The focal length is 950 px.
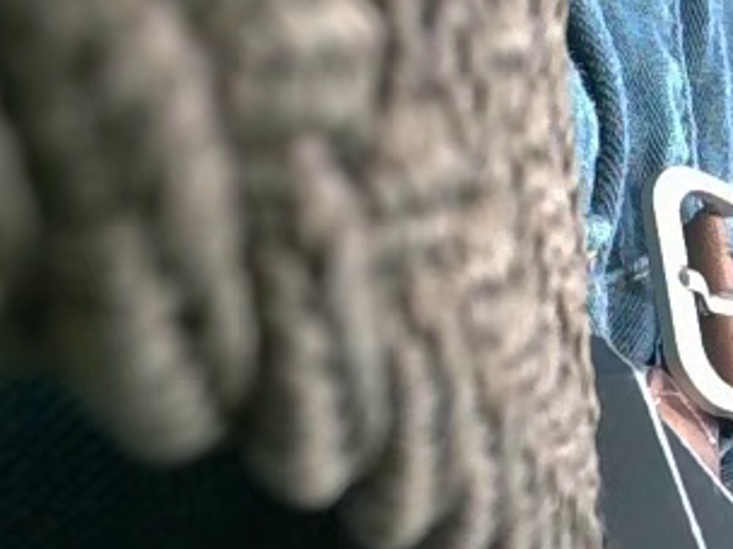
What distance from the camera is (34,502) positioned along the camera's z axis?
59 millimetres

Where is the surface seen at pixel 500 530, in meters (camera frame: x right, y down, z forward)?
(0.008, 0.015, 0.053)

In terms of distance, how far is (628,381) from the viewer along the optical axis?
0.074 meters

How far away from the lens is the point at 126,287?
44mm

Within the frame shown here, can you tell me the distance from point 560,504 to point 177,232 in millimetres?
29

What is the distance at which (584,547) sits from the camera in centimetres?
5.9

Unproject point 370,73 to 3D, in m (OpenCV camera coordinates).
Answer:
(0.000, -0.010, 0.047)

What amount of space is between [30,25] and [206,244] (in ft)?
0.041

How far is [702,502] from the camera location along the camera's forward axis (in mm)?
64

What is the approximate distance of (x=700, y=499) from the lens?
64mm

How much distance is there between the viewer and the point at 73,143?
45 millimetres

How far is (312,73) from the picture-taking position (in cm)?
4.5

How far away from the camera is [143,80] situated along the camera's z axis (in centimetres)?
4.3

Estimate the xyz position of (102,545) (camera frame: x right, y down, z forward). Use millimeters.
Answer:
(-17, 17, 60)
